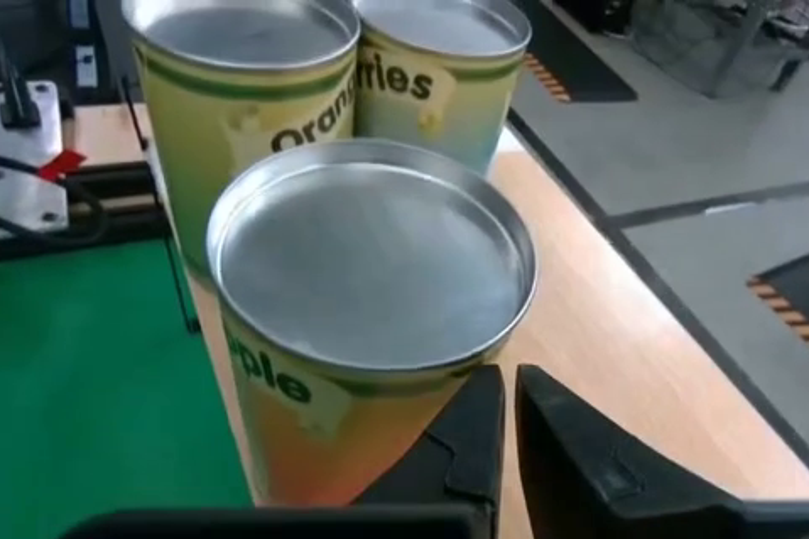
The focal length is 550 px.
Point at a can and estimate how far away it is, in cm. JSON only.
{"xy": [244, 59], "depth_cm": 14.5}
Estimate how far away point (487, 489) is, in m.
0.06
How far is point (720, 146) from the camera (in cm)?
247.1
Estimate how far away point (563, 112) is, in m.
2.40
